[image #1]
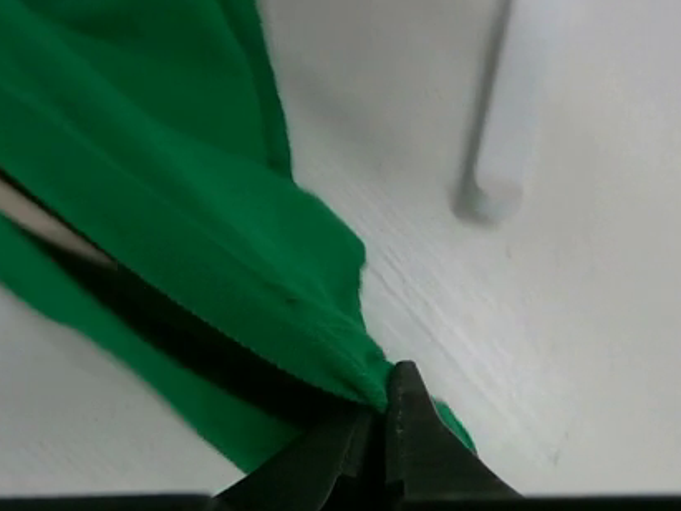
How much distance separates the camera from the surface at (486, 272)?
Approximately 37.5 cm.
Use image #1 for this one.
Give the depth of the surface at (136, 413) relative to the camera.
Close to 35.0 cm.
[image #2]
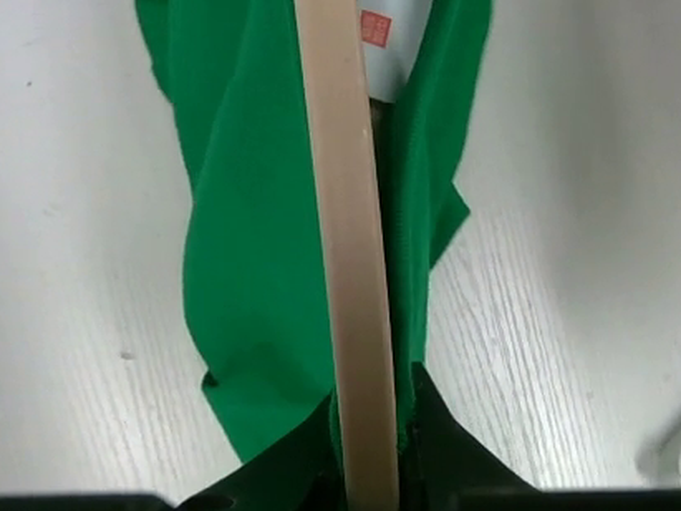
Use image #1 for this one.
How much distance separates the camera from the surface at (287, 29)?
37.6 cm from the camera.
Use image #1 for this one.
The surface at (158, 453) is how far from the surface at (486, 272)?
I'd say 20.5 cm.
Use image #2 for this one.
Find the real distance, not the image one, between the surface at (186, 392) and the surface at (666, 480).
It's about 26.3 cm.
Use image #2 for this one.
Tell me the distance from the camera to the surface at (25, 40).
36.5 cm or so.
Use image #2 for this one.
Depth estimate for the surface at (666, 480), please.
Roughly 33.1 cm.
